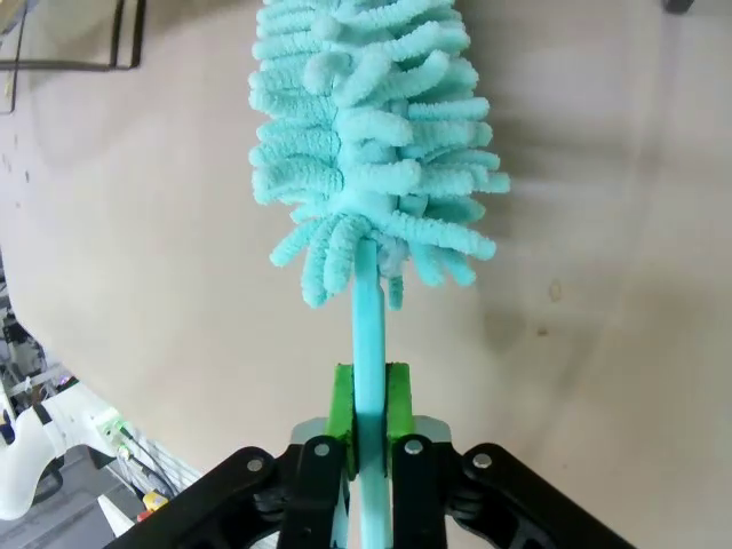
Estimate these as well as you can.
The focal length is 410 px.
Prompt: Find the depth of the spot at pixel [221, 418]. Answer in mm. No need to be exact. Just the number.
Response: 356

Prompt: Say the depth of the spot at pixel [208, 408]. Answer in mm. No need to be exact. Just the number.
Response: 361

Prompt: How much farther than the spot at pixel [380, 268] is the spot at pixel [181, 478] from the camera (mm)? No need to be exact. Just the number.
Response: 607

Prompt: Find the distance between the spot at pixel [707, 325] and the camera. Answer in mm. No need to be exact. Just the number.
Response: 163

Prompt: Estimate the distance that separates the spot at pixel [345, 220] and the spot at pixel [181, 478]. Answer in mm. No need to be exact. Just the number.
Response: 835

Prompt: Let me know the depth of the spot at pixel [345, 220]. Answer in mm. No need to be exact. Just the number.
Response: 113

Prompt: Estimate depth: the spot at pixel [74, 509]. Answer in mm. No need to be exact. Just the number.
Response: 2995

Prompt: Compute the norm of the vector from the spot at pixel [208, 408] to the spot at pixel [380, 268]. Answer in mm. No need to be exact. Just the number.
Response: 311

